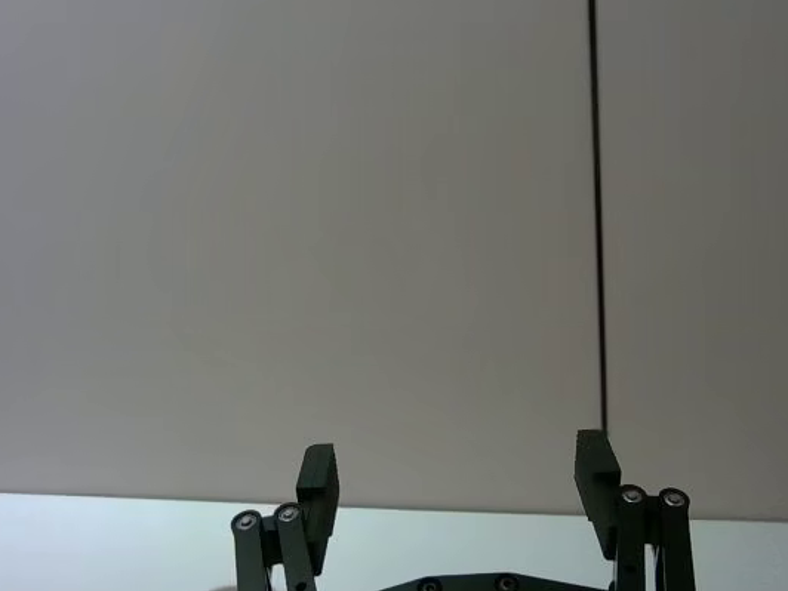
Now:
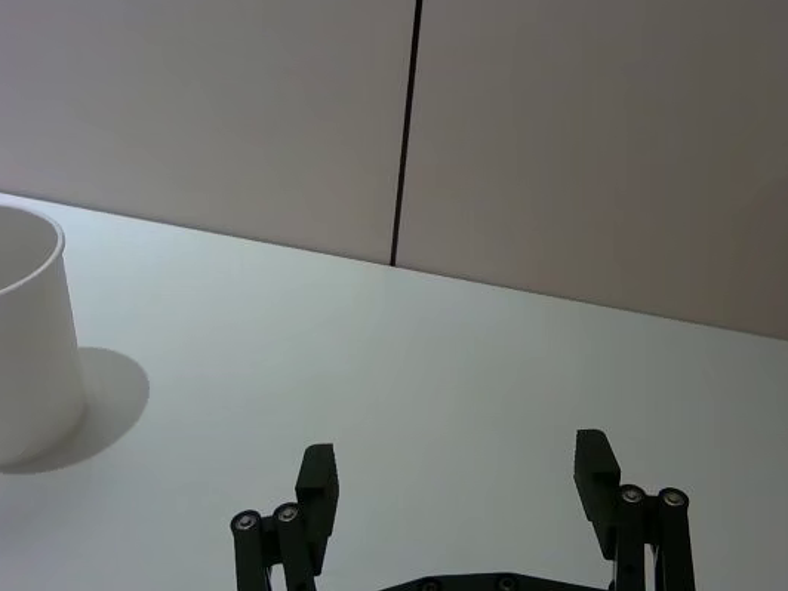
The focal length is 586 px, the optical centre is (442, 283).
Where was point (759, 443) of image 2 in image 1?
out of view
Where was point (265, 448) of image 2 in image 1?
out of view
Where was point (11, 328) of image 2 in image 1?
out of view
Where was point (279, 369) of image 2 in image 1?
out of view
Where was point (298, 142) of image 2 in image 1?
[503, 422]
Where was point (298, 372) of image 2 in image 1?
out of view
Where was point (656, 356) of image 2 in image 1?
out of view
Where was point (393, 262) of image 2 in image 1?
hidden
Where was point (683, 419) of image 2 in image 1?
out of view
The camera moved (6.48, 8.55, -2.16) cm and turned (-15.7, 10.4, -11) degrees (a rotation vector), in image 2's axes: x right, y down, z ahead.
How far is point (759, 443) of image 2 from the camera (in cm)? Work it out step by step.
Match in image 1: out of view, so can't triangulate
Estimated depth ≈ 39.6 cm
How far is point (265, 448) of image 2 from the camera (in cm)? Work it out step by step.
Match in image 1: out of view, so can't triangulate
Estimated depth ≈ 34.1 cm
